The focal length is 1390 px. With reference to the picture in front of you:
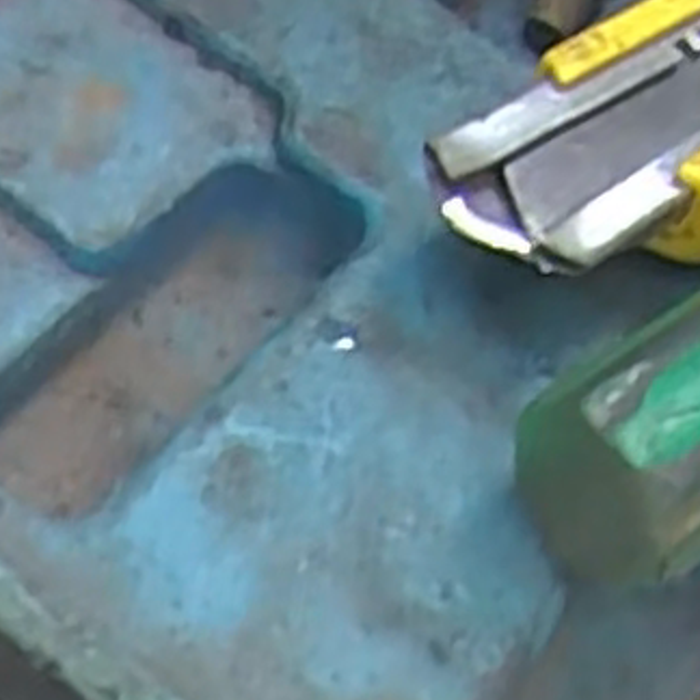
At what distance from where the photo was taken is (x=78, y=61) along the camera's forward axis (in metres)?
0.16

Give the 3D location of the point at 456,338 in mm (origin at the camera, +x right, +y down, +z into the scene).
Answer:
(11, -1, 147)

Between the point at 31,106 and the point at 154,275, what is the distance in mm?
22

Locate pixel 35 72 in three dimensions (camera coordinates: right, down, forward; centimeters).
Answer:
(-3.4, -3.0, 15.7)

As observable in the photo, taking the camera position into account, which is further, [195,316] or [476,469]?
[195,316]

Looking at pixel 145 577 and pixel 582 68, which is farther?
pixel 582 68

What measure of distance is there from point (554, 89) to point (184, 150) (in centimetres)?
4.1

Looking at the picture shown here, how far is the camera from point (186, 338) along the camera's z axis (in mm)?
161

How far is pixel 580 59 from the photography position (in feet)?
0.50

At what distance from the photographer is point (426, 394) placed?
142 millimetres

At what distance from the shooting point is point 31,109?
154mm

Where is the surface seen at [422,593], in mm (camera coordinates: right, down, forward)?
(7, 23, 129)

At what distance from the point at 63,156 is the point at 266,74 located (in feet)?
0.09

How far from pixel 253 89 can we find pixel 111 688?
7.7cm

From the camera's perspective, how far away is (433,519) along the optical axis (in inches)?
5.28

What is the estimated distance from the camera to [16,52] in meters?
0.16

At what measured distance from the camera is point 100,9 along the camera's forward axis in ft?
0.54

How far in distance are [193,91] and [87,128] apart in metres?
0.01

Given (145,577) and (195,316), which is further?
(195,316)

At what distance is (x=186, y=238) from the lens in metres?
0.16
